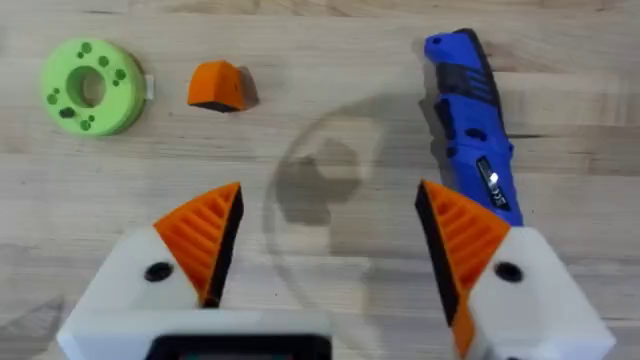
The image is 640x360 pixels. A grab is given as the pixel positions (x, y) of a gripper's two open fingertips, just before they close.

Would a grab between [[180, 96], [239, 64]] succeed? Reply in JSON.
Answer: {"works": true}

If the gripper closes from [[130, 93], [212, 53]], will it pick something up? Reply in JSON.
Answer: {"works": false, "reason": "slips"}

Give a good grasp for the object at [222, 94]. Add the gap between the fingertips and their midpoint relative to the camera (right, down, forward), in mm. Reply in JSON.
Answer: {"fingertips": [[207, 42], [213, 130]], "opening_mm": 68, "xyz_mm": [-90, -69, 288]}

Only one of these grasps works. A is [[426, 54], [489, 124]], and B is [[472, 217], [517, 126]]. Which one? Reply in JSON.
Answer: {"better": "B", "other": "too_narrow"}

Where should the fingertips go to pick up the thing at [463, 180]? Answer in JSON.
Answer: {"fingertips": [[430, 137], [506, 120]]}

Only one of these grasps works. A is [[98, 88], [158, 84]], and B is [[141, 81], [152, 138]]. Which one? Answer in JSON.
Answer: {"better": "A", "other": "finger_hits_object"}

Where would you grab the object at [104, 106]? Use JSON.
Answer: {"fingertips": [[99, 85], [107, 31]]}

